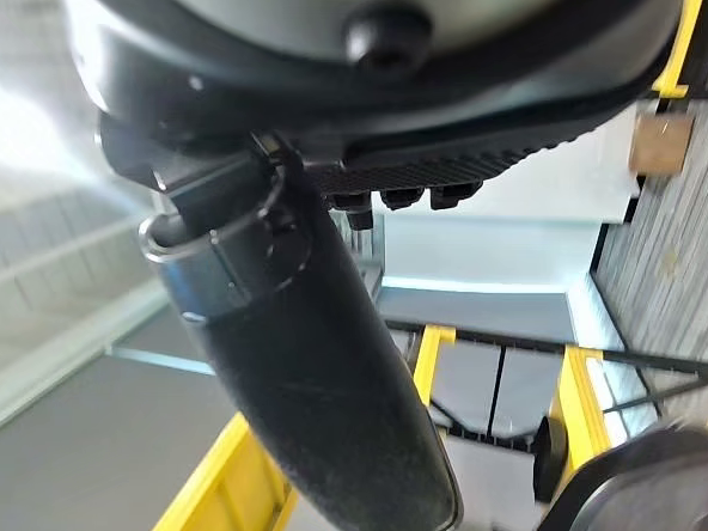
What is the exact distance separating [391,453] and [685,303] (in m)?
1.93

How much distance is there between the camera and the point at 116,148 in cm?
5.8

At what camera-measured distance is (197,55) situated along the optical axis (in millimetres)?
45

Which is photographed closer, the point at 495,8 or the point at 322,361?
the point at 495,8

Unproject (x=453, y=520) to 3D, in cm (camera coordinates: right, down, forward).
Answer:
(2.8, 7.3, 9.9)

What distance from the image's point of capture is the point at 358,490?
0.277 ft

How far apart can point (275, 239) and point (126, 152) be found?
1.04 inches

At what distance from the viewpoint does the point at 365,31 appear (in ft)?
0.14

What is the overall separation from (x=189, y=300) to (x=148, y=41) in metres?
0.04

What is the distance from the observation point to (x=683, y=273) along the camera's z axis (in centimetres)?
150.0

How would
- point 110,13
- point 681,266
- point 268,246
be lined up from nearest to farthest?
point 110,13 < point 268,246 < point 681,266

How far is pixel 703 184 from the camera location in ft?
4.69

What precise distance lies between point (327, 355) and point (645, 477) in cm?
21.5

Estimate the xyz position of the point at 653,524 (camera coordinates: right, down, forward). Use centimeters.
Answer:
(14.5, 12.6, 16.6)

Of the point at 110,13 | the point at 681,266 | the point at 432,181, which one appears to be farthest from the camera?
the point at 681,266

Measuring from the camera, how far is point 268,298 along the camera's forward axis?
0.213 ft

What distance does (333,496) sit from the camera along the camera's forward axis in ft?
0.28

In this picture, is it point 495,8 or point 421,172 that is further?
point 421,172

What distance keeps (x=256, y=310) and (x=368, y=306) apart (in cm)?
2.6

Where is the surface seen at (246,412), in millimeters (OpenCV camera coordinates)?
(-22, 30, 74)

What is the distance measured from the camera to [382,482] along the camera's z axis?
8.5cm

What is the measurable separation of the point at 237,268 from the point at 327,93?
3.1 cm

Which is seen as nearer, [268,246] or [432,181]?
[268,246]
